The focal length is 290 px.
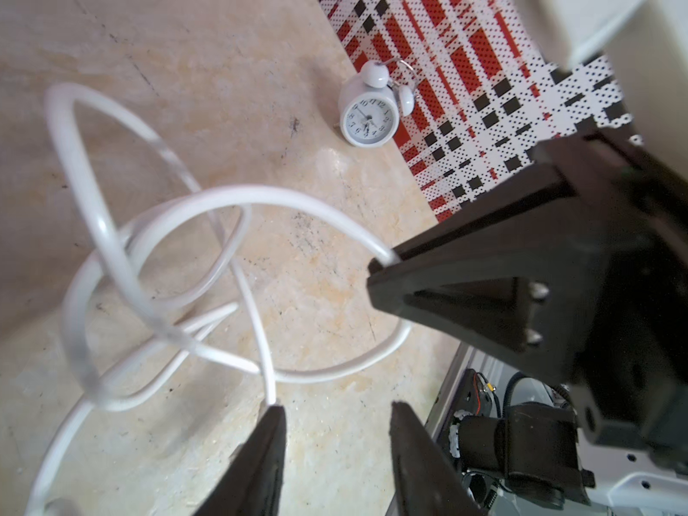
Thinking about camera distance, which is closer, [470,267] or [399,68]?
[470,267]

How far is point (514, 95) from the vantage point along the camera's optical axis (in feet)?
1.518

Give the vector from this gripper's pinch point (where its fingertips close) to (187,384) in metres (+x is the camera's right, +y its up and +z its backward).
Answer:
(-0.123, -0.045, -0.134)

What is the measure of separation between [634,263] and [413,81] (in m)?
0.551

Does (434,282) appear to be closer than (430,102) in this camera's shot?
Yes

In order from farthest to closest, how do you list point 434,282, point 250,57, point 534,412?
point 250,57, point 534,412, point 434,282

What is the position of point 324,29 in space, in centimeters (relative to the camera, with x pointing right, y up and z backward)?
(-3.4, 35.7, -47.9)

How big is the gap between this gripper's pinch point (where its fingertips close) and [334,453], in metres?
0.240

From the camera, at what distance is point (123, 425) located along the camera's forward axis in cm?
19.9

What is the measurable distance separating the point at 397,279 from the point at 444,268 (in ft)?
0.065

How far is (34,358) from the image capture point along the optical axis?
0.181 meters

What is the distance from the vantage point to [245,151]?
0.321 m

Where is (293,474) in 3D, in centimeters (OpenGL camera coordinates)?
(-4.6, -18.4, -26.3)

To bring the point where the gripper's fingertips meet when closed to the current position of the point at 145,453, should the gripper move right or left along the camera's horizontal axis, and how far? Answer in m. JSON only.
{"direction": "left", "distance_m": 0.139}

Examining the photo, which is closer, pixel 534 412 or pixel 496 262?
pixel 496 262

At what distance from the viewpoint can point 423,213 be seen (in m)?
0.522

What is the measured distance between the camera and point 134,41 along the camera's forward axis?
10.81 inches

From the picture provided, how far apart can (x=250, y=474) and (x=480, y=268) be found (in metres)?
0.086

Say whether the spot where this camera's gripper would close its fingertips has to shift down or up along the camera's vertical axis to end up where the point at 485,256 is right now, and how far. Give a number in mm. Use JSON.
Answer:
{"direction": "up", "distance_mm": 50}

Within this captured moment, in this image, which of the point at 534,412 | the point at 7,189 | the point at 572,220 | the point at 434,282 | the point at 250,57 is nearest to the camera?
the point at 572,220

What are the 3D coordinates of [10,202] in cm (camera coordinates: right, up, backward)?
(-22.8, 3.5, -19.2)

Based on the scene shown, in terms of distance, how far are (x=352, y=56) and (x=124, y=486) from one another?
0.669 meters

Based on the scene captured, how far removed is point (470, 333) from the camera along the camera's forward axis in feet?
0.382

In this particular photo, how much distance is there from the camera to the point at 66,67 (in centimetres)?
23.3

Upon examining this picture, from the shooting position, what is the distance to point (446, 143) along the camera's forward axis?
1.818 ft

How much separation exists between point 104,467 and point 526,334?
0.259 m

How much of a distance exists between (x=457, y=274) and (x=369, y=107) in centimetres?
34.9
